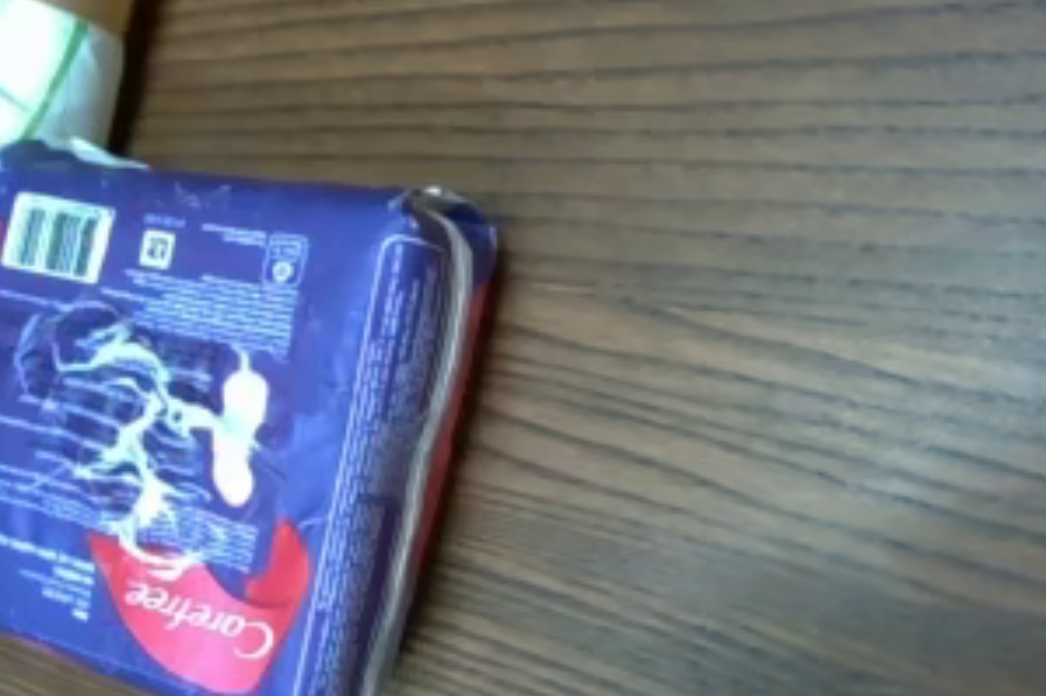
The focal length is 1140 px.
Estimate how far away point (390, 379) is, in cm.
24.6
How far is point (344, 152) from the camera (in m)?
0.313
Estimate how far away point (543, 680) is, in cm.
28.1
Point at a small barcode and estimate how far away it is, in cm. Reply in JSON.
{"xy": [57, 232], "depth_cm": 27.3}
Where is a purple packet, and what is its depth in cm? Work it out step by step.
Location: (222, 323)
Edges: (156, 690), (248, 185)
Span in the image = √((248 - 156)² + (690 - 185)²) = 513 px
Actual span ≈ 11.7 cm
Depth = focal length × actual span / span in the image = 1140 × 11.7 / 513 = 26.0 cm
